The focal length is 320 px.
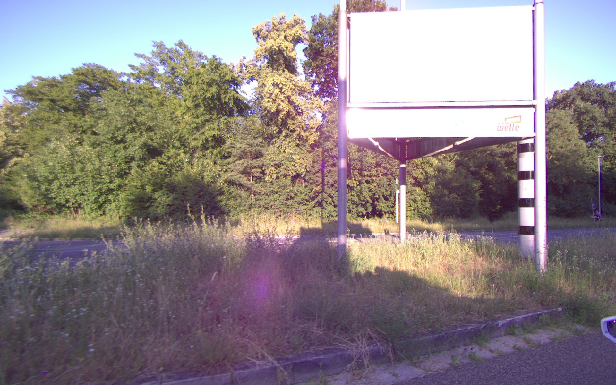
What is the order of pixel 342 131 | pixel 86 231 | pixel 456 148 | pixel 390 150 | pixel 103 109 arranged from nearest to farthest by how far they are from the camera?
1. pixel 342 131
2. pixel 456 148
3. pixel 390 150
4. pixel 86 231
5. pixel 103 109

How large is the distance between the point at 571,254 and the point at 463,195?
97.3ft

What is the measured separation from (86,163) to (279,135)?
48.9ft

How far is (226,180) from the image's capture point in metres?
31.3

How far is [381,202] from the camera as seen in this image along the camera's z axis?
92.7 feet

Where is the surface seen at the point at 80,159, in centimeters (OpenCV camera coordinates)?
(-1698, -251, 2336)

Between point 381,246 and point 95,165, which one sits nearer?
point 381,246

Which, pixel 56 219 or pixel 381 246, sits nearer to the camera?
pixel 381 246

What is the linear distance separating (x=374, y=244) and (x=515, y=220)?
11.2ft

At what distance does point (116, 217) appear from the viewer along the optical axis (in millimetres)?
22997

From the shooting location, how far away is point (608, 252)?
21.5 feet

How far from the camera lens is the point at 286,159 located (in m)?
27.4

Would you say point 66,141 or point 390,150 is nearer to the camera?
point 390,150

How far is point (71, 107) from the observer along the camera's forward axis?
32.2 m

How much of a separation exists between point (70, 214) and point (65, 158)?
4.45m

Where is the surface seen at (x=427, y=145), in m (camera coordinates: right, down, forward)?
(2.74, -1.11, 7.38)

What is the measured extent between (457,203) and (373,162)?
1143 cm

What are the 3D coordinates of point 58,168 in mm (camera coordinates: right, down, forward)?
(-18051, -1833, 22664)

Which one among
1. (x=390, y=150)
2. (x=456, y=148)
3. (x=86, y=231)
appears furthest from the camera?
(x=86, y=231)

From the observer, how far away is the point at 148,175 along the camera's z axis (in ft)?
76.4

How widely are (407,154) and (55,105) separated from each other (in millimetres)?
36818

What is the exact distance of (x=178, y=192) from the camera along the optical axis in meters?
24.3

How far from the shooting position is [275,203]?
26.5 m
